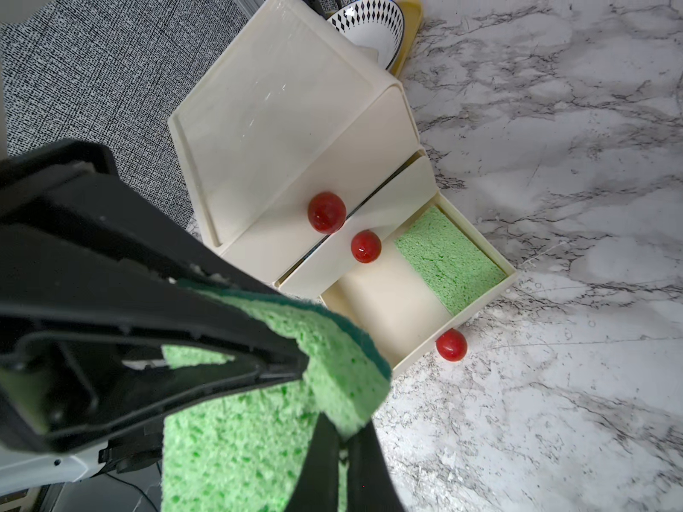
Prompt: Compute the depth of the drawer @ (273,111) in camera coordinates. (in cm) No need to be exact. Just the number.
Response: 24

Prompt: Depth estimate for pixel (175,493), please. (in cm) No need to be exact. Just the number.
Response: 11

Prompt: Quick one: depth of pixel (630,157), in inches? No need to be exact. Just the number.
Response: 12

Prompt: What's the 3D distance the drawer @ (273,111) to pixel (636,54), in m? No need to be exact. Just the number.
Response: 0.42

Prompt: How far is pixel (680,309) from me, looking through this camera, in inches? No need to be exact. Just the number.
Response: 10

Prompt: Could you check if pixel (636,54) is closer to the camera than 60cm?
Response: yes

